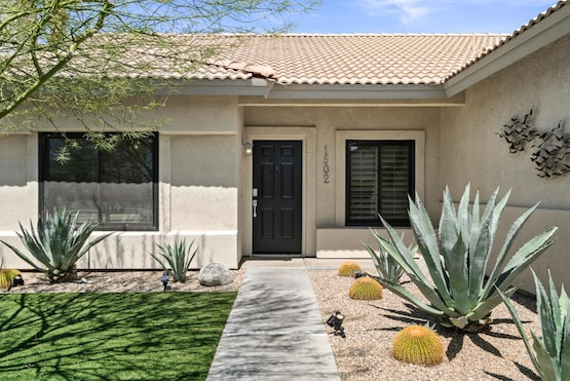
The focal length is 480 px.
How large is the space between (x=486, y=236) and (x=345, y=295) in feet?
9.45

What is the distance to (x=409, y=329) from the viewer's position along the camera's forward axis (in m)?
4.72

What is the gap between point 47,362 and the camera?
455 cm

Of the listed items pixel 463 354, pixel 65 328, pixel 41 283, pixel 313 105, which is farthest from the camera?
pixel 313 105

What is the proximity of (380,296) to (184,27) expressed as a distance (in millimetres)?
4544

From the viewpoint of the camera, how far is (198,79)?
28.1 ft

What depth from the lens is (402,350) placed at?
4.56m

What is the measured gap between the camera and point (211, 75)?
867cm

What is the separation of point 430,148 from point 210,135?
5.16m

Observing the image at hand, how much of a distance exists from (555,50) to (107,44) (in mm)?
6097

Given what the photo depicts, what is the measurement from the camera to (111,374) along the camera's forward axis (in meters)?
4.25

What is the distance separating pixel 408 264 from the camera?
5.25 m

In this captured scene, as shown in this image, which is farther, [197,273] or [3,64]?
[197,273]

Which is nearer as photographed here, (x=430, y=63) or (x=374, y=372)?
(x=374, y=372)

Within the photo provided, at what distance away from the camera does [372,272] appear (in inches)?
356

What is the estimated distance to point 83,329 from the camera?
5614 mm

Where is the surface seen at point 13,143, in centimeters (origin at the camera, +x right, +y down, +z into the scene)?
(-536, -93, 937)

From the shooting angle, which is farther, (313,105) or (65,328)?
(313,105)

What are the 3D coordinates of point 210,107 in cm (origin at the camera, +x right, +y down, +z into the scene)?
(-145, -160, 919)

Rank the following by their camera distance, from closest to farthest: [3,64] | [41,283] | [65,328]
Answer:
[3,64]
[65,328]
[41,283]

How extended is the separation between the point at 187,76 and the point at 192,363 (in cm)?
513

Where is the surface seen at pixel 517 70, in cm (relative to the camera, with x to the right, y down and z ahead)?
(386, -200, 802)

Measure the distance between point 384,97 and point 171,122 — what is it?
420 centimetres
